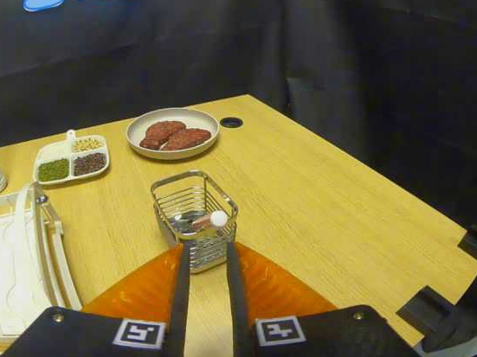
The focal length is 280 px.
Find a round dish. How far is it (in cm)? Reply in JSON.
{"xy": [196, 119], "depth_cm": 64.3}
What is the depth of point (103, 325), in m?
0.064
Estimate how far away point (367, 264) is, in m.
0.272
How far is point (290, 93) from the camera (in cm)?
104.9
